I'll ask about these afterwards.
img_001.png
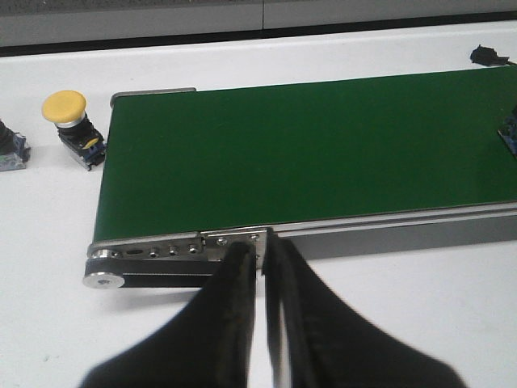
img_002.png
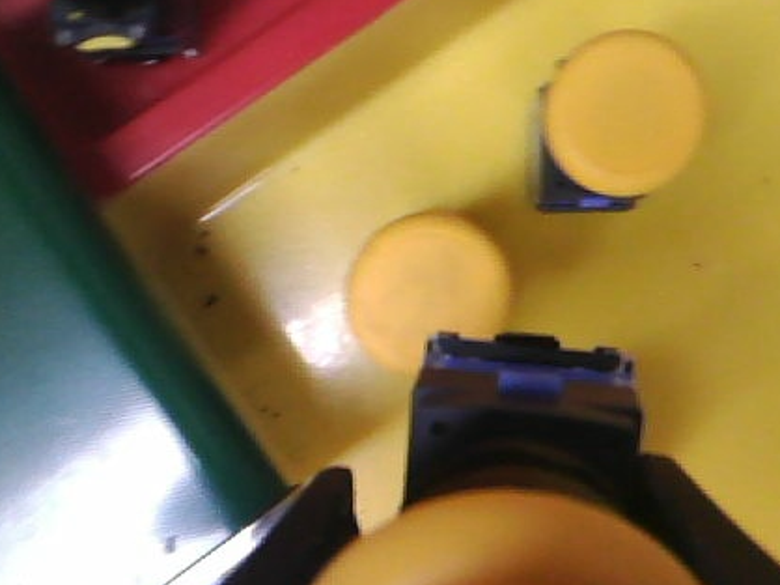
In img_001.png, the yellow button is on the left.
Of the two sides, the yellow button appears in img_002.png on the right.
